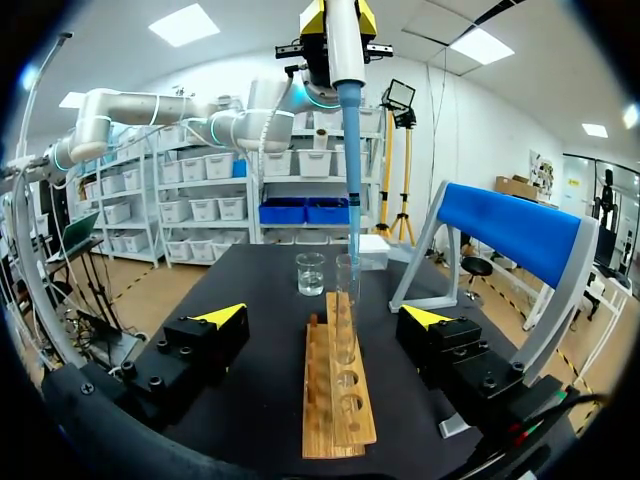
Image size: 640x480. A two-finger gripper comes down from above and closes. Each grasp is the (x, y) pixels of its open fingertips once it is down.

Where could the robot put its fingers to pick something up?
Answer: [[292, 270], [329, 269]]

